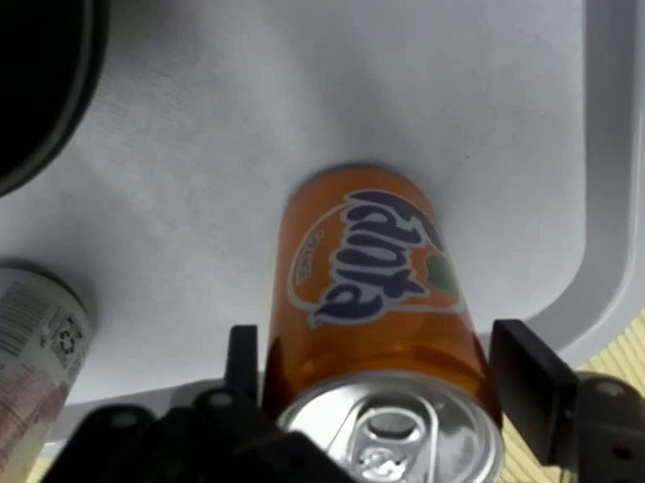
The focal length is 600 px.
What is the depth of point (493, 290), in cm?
23.2
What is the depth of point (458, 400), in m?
0.131
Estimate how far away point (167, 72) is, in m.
0.193
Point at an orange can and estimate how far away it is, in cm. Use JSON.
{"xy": [377, 382], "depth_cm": 13.0}
